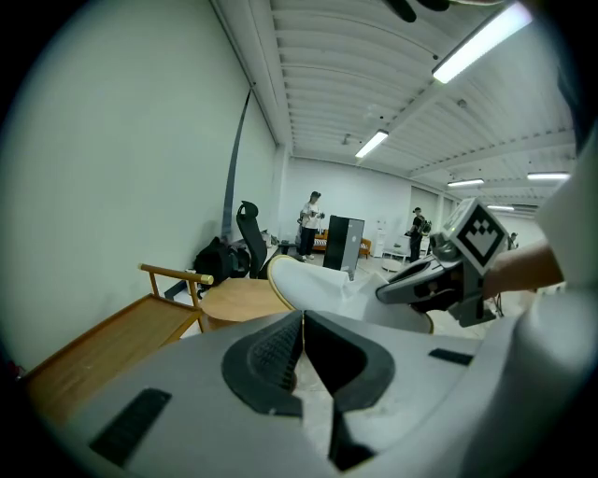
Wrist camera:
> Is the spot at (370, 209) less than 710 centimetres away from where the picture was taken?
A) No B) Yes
B)
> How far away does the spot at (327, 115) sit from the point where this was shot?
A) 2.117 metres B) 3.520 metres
A)
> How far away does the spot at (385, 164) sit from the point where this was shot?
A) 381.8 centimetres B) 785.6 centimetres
A)
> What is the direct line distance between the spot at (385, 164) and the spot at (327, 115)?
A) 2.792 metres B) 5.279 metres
A)
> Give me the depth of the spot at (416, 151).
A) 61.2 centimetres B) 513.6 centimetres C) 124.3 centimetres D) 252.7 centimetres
D)
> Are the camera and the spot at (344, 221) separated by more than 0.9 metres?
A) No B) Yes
B)
